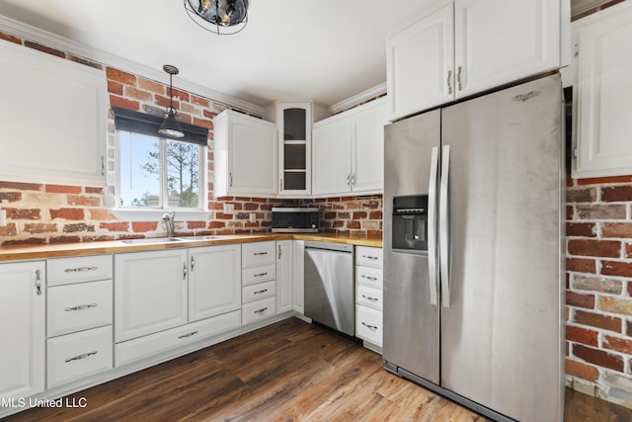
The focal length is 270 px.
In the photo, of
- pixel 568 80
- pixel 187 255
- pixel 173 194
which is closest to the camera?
pixel 568 80

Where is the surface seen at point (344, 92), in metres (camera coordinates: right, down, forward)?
(0.30, -1.27, 2.88)

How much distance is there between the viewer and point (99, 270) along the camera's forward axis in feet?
5.76

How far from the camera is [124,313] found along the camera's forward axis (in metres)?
1.86

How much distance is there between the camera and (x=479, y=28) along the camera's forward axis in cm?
147

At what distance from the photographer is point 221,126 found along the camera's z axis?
9.11 ft

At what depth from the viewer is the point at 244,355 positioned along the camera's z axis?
7.05ft

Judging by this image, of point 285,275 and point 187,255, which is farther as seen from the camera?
point 285,275

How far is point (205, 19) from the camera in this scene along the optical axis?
145 centimetres

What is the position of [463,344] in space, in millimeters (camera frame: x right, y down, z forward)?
(826, 746, 1506)

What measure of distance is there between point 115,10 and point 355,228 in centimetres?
260

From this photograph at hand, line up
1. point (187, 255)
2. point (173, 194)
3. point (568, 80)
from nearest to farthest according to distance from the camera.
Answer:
1. point (568, 80)
2. point (187, 255)
3. point (173, 194)

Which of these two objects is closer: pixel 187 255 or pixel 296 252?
pixel 187 255

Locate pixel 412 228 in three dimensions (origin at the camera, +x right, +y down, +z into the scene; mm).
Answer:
(640, 118, 1789)

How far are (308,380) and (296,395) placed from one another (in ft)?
0.53

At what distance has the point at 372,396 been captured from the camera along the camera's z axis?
1.65 m

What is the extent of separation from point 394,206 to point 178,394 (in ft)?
6.01

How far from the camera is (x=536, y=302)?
1284mm

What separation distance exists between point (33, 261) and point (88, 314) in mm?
446

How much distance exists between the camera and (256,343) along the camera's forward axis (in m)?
2.34

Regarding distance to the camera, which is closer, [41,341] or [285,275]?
[41,341]

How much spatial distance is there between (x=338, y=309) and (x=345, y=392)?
0.76 meters

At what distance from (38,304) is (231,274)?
121cm
